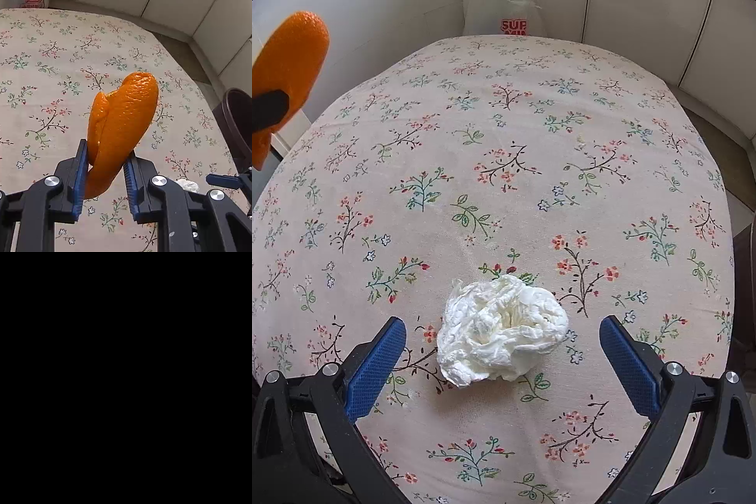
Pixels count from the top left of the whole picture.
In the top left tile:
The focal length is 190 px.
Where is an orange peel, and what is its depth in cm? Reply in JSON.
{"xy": [125, 117], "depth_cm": 9.2}
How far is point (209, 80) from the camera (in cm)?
102.3
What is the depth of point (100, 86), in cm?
33.9
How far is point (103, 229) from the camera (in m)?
0.19
